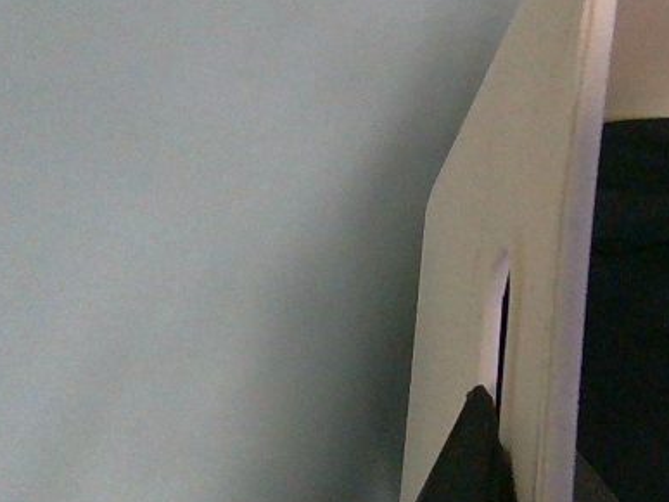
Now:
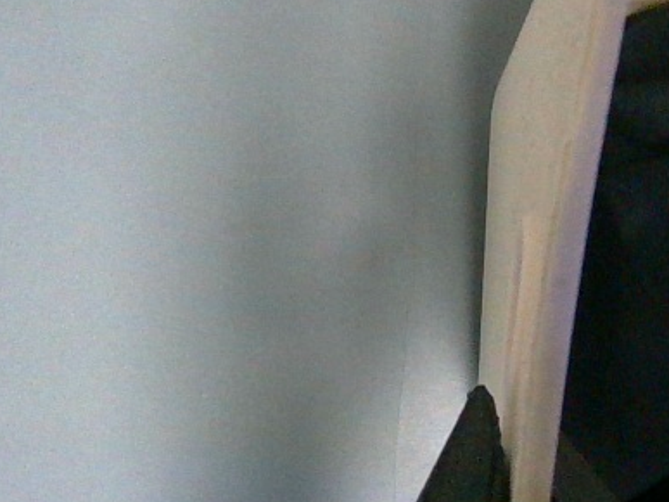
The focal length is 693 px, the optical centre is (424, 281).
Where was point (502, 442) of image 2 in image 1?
on the gripper
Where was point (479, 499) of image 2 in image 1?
on the gripper
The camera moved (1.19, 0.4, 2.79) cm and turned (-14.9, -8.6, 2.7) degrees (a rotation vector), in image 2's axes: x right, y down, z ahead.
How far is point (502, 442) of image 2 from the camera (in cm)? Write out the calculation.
In image 1: it moves with the camera, so can't triangulate
Estimated depth ≈ 8.2 cm
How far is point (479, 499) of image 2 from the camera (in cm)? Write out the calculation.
In image 1: it moves with the camera, so can't triangulate
Estimated depth ≈ 7.3 cm
